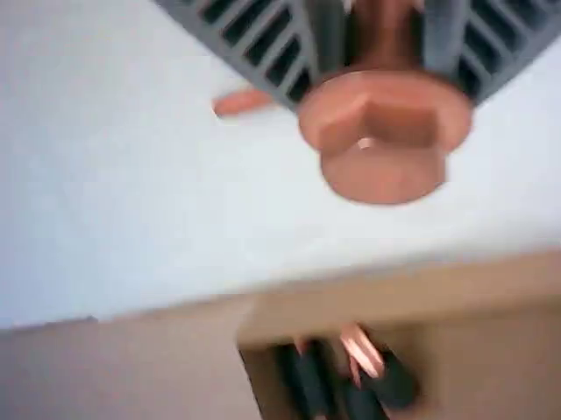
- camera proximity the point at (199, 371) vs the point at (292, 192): point at (199, 371)
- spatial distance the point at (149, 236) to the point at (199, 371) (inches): 4.5
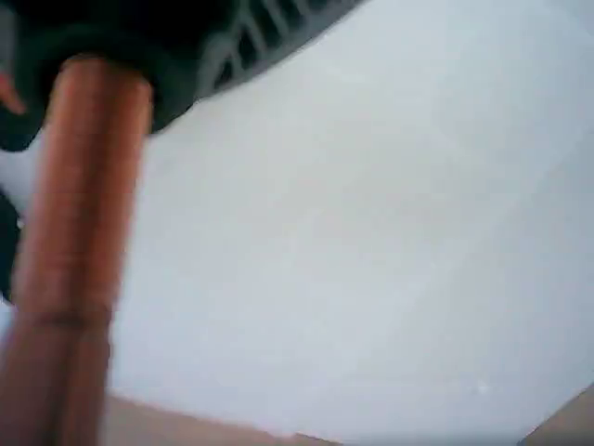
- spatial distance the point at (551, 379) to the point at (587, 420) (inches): 0.8
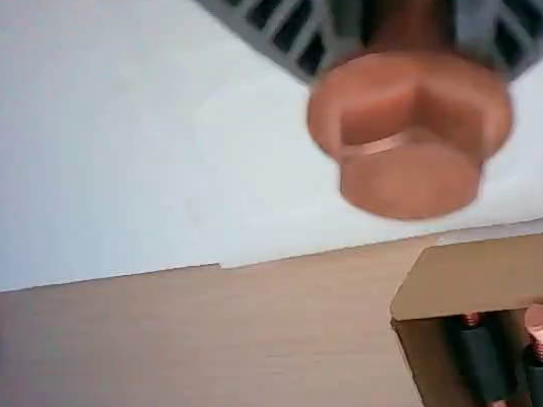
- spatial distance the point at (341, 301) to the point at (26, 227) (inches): 7.5
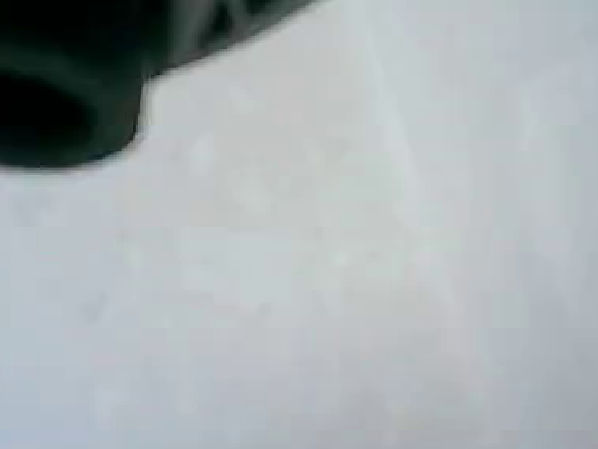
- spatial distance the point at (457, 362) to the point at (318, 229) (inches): 2.5
